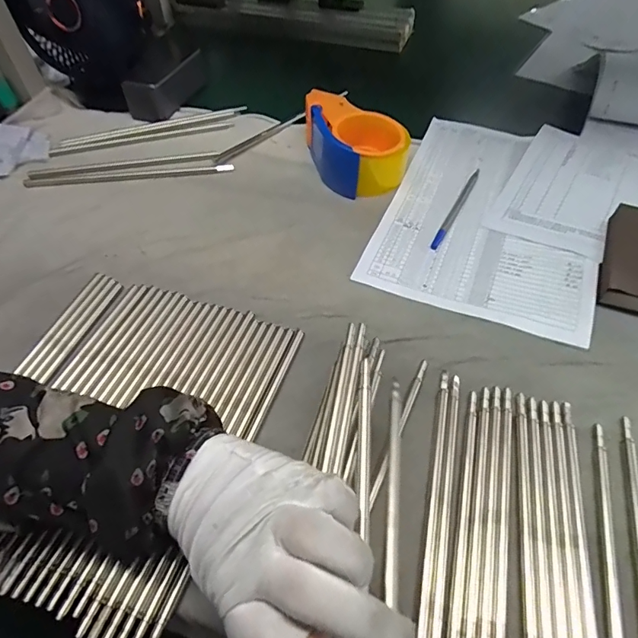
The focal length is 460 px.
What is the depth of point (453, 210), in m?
0.476
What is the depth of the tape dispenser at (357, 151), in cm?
51.5
